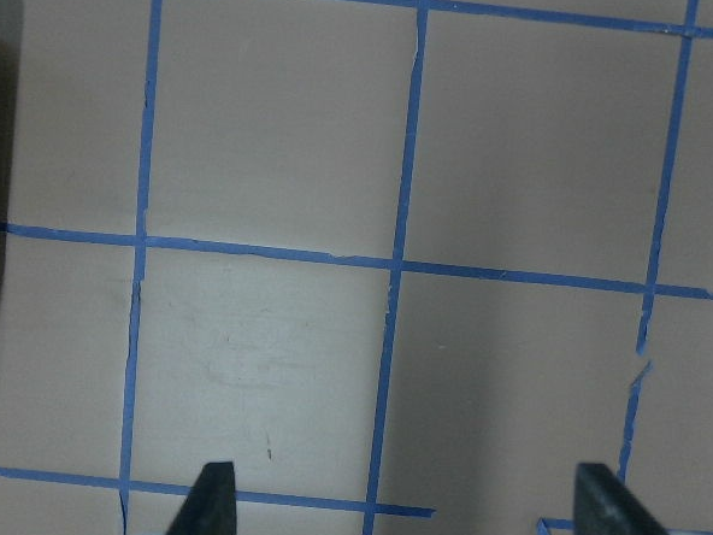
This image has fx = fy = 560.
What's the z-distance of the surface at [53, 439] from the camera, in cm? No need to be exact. 53 centimetres
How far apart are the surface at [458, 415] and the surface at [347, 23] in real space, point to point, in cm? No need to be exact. 38 centimetres
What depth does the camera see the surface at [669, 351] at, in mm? 531 millimetres
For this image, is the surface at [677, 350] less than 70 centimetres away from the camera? yes
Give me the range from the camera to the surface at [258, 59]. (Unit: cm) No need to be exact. 51 centimetres
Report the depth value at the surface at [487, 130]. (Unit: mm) 515 millimetres
